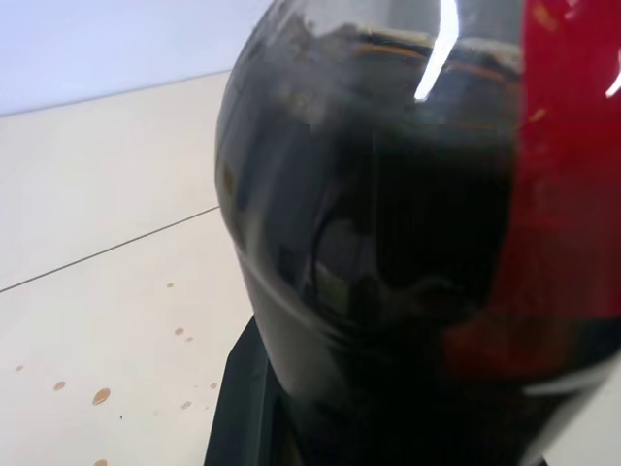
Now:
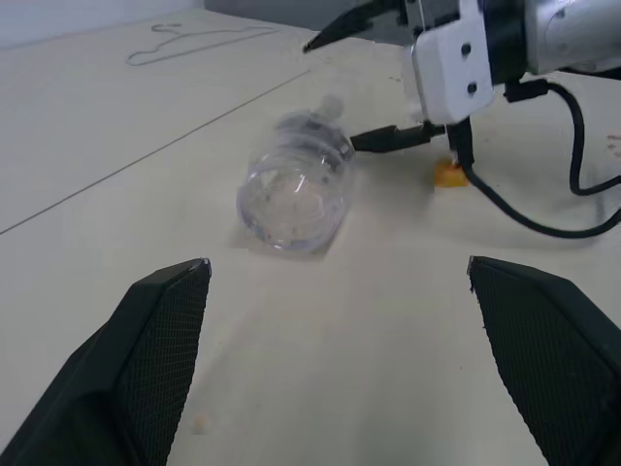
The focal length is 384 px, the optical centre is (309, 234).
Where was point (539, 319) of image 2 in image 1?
on the gripper
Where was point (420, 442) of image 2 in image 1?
out of view
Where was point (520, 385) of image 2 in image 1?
on the gripper
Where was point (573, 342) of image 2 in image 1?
on the gripper
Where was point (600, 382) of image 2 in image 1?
on the gripper
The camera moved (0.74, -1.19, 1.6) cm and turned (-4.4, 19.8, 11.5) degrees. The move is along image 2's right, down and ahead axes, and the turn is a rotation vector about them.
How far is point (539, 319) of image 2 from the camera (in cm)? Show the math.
Match in image 1: it moves with the camera, so can't triangulate
Depth by eye ≈ 7.3 cm
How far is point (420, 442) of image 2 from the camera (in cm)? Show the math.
Match in image 1: out of view, so can't triangulate
Depth by eye ≈ 14.5 cm
